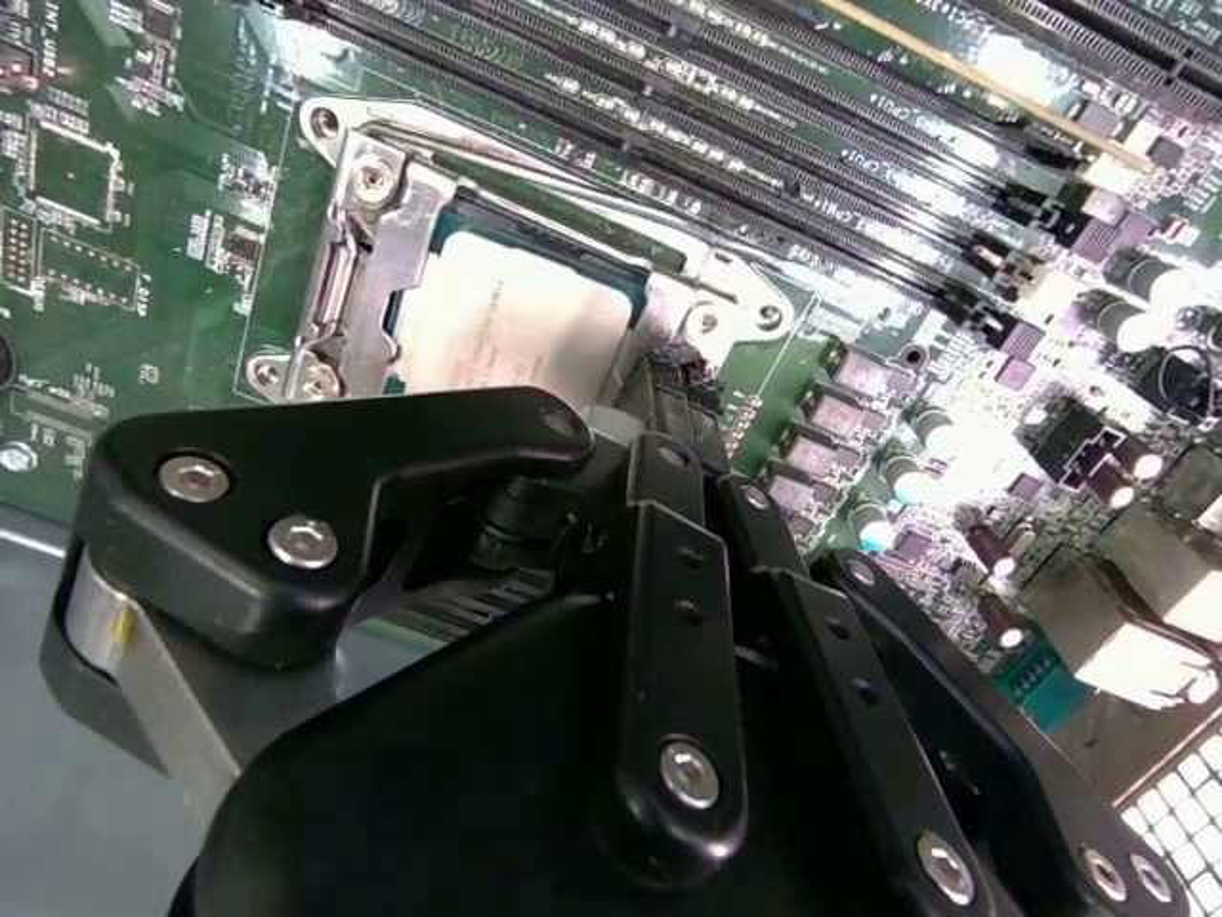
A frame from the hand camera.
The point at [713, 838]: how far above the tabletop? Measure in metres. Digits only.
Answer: 0.108
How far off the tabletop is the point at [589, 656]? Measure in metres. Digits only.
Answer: 0.085
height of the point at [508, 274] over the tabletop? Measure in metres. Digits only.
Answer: 0.000
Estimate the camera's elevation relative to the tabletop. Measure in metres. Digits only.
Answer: 0.145
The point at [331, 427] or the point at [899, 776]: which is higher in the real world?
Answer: point at [899, 776]
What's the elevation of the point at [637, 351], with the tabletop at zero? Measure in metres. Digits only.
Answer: 0.000
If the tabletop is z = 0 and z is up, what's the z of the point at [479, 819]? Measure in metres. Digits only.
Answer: 0.108
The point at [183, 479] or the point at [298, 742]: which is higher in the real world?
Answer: point at [298, 742]
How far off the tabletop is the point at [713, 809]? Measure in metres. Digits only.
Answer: 0.105
